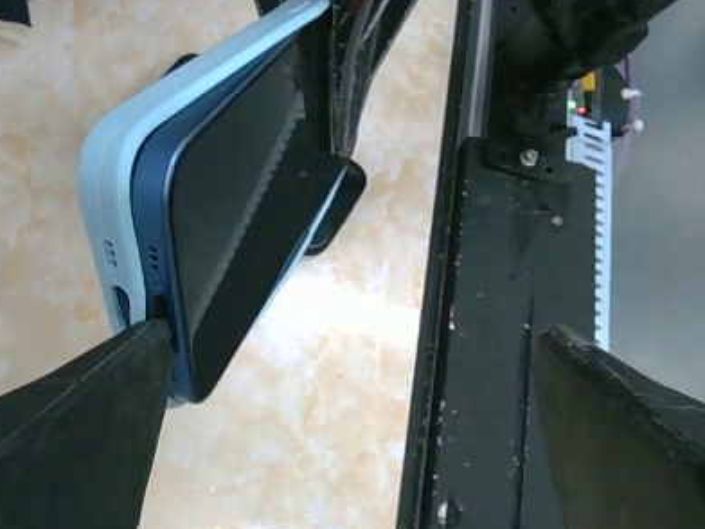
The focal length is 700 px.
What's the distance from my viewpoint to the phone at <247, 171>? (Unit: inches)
About 6.6 in

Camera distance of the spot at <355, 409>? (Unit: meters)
About 0.444 m

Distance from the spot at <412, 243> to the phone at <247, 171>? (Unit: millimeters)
About 331 mm

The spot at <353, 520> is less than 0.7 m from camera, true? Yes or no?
Yes

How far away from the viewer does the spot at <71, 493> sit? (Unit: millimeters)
About 99 mm

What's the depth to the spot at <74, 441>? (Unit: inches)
About 3.9 in

